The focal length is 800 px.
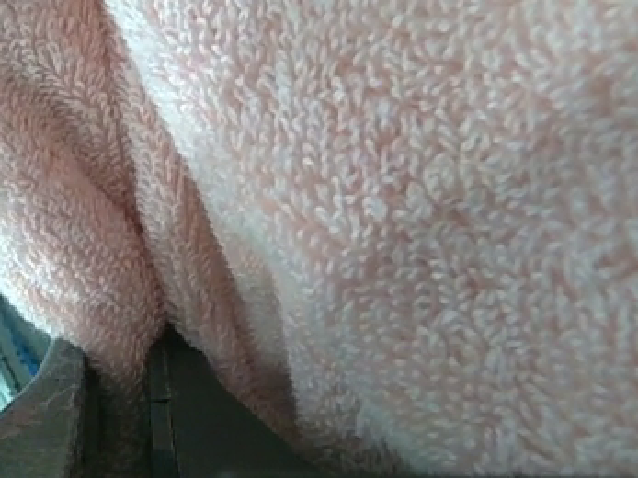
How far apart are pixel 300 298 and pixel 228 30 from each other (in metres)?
0.033

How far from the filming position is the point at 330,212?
86 millimetres

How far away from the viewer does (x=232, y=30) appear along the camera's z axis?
0.275ft

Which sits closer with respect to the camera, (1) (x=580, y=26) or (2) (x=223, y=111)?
(1) (x=580, y=26)

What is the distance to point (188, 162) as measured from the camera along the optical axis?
3.98 inches

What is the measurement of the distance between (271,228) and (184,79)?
0.065 ft

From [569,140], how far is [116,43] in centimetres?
5.9

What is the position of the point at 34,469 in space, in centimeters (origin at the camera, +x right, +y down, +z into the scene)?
(-2.8, 2.3, 7.4)

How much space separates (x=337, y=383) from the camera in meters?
0.099

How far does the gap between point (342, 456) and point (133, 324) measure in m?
0.035

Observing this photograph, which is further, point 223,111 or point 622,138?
point 223,111

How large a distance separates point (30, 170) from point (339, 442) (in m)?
0.055

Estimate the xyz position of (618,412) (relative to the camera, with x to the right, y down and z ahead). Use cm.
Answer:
(2.4, 1.4, 7.2)

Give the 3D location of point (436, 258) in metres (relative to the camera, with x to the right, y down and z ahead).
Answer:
(0.011, 0.002, 0.081)

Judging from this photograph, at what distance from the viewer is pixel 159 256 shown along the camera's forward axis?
4.48 inches

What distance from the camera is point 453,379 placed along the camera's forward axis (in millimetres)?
85

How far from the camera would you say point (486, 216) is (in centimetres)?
7.6

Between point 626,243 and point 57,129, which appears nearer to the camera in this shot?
point 626,243

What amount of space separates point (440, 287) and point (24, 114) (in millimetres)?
60

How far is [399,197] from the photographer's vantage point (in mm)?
81

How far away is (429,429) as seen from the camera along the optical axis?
9.0 centimetres
